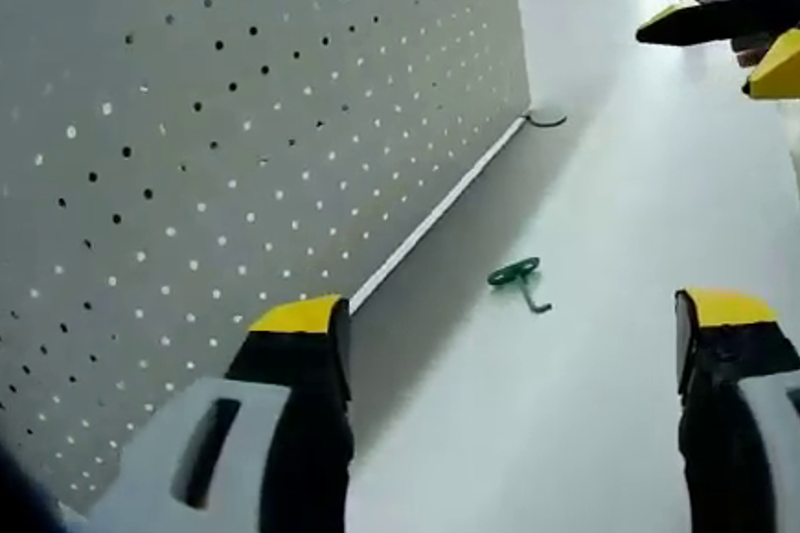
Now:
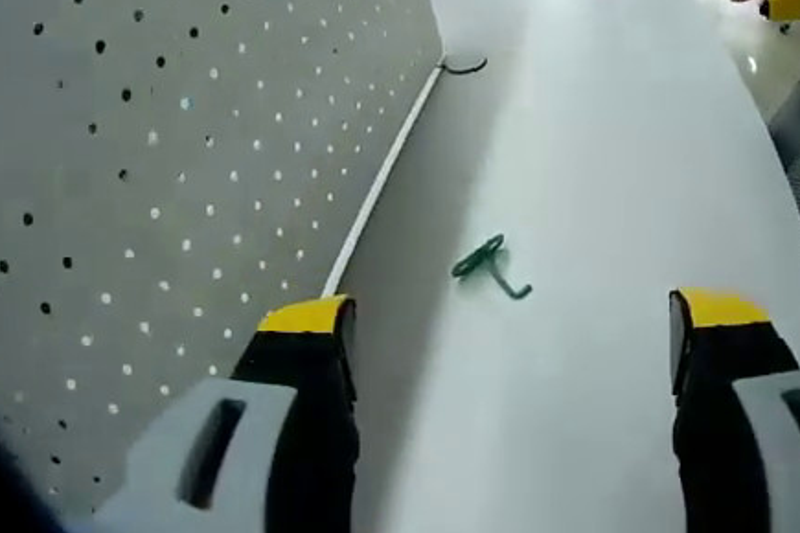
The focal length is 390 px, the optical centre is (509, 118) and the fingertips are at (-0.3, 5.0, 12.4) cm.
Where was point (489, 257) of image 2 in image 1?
[523, 275]
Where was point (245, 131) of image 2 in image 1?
[326, 141]
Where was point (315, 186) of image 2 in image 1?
[374, 203]
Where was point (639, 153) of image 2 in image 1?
[677, 210]
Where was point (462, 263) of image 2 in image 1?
[497, 274]
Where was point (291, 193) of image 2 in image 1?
[351, 203]
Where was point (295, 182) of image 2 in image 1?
[357, 194]
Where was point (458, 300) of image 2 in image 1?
[487, 311]
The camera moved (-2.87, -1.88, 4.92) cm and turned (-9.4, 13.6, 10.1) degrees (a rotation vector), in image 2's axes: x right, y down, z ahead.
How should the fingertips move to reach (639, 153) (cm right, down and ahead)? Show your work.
Same point in image 1: (677, 210)
Lens distortion: too large to triangulate
Depth by eye ≈ 31.6 cm
Right of the camera ≈ 11.0 cm
Down from the camera ≈ 3.0 cm
Offset = (right, down, depth) - fingertips = (11.0, 3.0, 31.6) - (-0.3, 5.0, 12.4) = (11.3, -2.0, 19.2) cm
Between the fingers? no
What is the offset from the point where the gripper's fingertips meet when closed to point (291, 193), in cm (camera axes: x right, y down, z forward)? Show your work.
Same point in image 1: (351, 203)
Lens distortion: too large to triangulate
Depth by eye ≈ 22.2 cm
Right of the camera ≈ -14.2 cm
Down from the camera ≈ 4.9 cm
Offset = (right, down, depth) - fingertips = (-14.2, 4.9, 22.2) - (-0.3, 5.0, 12.4) = (-13.9, -0.1, 9.8) cm
Between the fingers? no
